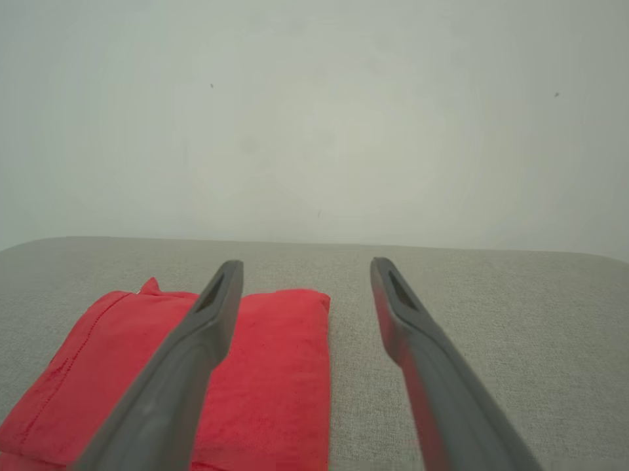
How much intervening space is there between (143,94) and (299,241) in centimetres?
41.4

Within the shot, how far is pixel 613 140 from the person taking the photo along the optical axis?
1.577 ft

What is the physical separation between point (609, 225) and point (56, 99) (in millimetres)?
1089

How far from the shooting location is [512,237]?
56.8cm

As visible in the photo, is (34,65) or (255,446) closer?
(255,446)

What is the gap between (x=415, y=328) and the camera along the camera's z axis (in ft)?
0.267

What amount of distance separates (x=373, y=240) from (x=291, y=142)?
24.1 centimetres

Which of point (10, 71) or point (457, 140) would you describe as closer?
point (457, 140)

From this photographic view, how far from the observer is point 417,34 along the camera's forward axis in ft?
1.648

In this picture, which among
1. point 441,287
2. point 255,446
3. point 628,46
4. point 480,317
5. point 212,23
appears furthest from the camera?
point 212,23

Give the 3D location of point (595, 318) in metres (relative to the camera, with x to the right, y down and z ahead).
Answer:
(0.268, 0.079, 0.291)

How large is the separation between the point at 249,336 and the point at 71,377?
130mm

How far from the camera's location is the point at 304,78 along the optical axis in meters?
0.562

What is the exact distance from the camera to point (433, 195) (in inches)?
22.72

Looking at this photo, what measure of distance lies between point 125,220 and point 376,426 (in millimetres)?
755

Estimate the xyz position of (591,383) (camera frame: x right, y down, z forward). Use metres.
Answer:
(0.208, 0.111, 0.224)

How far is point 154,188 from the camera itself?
71.0cm

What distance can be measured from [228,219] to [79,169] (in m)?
0.373

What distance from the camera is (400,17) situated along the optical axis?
1.642 ft

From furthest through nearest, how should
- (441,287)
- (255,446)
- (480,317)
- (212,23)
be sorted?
(212,23)
(441,287)
(480,317)
(255,446)

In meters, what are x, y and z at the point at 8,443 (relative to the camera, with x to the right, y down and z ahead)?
(-0.197, 0.133, 0.188)

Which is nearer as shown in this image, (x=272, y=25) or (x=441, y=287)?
(x=441, y=287)

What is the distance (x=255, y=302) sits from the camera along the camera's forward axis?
10.92 inches
